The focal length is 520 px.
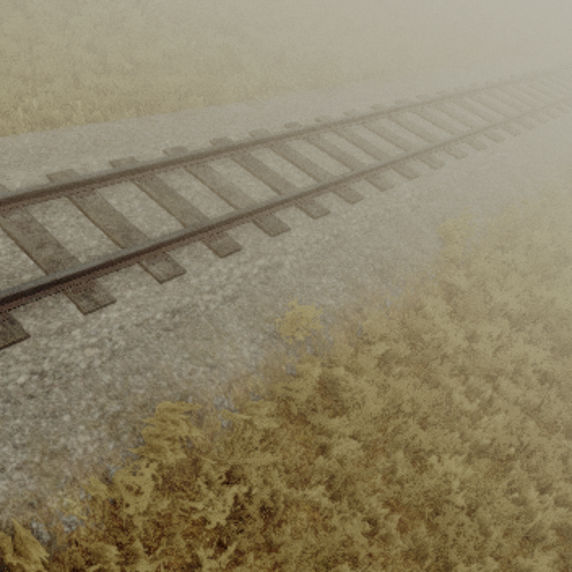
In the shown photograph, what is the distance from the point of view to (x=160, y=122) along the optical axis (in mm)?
9723

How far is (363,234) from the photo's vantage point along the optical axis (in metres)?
9.04

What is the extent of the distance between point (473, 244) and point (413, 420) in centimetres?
473

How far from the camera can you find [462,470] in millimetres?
6049

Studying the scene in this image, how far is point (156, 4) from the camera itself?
1550cm

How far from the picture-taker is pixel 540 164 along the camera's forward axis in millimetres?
14805

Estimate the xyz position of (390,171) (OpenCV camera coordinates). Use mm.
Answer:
(1965, -2202, 11015)

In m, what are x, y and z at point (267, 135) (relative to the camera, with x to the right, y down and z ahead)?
(-0.42, -2.68, 9.82)

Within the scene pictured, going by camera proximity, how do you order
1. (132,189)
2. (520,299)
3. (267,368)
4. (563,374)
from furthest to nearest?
(520,299)
(563,374)
(132,189)
(267,368)

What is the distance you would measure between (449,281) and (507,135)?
302 inches

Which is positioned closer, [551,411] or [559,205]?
[551,411]

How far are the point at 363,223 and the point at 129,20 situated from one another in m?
8.59

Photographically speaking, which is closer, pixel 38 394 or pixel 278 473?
pixel 38 394

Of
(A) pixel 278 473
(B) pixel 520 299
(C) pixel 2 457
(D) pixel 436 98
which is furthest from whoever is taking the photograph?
(D) pixel 436 98

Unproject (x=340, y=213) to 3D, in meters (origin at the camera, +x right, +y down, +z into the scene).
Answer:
(0.82, -1.15, 9.01)

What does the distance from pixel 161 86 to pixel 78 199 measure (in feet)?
14.7

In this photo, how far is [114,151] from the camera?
8.18m

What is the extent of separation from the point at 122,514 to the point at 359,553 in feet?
7.51

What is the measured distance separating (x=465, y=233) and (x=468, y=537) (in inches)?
232

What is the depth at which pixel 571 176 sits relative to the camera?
15707 millimetres

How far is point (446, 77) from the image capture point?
18774 millimetres

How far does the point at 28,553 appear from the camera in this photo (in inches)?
140

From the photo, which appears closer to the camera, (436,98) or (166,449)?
(166,449)
